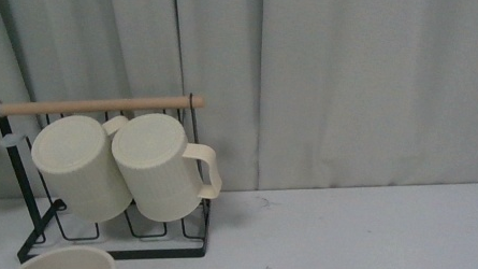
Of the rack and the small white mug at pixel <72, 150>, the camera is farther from the rack.
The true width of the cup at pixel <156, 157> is 0.088 m.
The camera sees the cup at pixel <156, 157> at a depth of 0.411 m.
